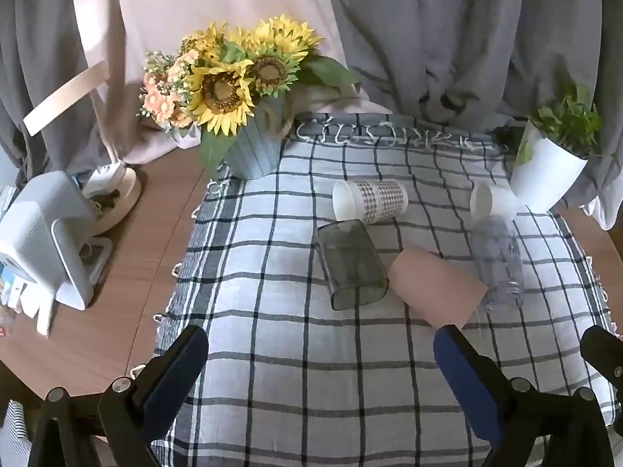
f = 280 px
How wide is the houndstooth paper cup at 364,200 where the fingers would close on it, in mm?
58 mm.
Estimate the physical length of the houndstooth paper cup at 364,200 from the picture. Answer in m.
0.107 m.
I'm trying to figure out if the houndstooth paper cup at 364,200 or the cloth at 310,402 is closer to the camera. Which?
The cloth.
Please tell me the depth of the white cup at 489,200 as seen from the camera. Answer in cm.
35.4 cm.
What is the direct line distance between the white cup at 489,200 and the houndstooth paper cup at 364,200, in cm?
19.8 cm.
